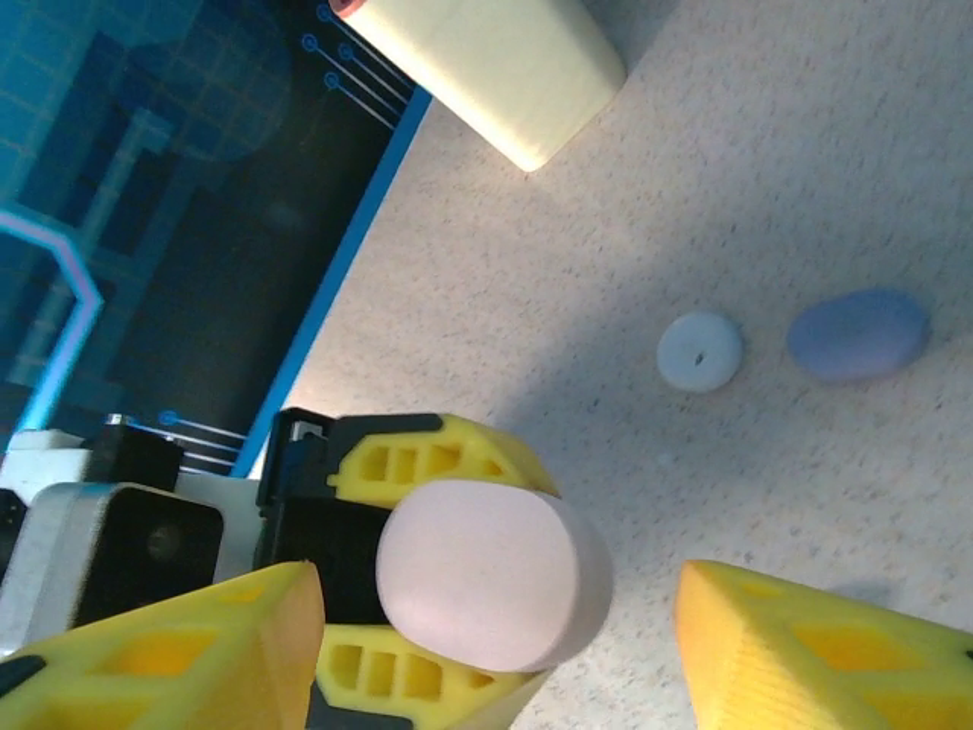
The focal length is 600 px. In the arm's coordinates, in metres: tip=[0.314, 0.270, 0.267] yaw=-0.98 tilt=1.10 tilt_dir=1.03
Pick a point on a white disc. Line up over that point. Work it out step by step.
White disc: pixel (701, 350)
Going straight down, the gripper lands at: (860, 646)
Gap right in the picture ~ -0.037 m
Gap up in the picture ~ 0.156 m
Picture right, in the arm's axes = (cos(yaw), sin(yaw)) = (cos(-0.98), sin(-0.98)) = (0.557, -0.830)
Picture up, in the arm's axes = (-sin(yaw), cos(yaw)) = (0.830, 0.557)
Move = gap right * picture right + gap up * picture up = -0.037 * (0.557, -0.830) + 0.156 * (0.830, 0.557) = (0.109, 0.118) m
New position = tip + move = (0.314, 0.270) + (0.109, 0.118) = (0.423, 0.388) m
Distance to move = sqrt(0.109**2 + 0.118**2) = 0.161 m
Lined up to begin with (within 0.02 m)? 0.161 >= 0.02, so no
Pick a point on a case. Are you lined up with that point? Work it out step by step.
Case: pixel (487, 571)
Going straight down, the gripper lands at: (860, 646)
Gap right in the picture ~ -0.026 m
Gap up in the picture ~ 0.009 m
Picture right, in the arm's axes = (cos(yaw), sin(yaw)) = (cos(-0.98), sin(-0.98)) = (0.557, -0.830)
Picture up, in the arm's axes = (-sin(yaw), cos(yaw)) = (0.830, 0.557)
Move = gap right * picture right + gap up * picture up = -0.026 * (0.557, -0.830) + 0.009 * (0.830, 0.557) = (-0.007, 0.027) m
New position = tip + move = (0.314, 0.270) + (-0.007, 0.027) = (0.307, 0.297) m
Distance to move = sqrt((-0.007)**2 + 0.027**2) = 0.028 m
Lined up (within 0.02 m)? 0.028 >= 0.02, so no
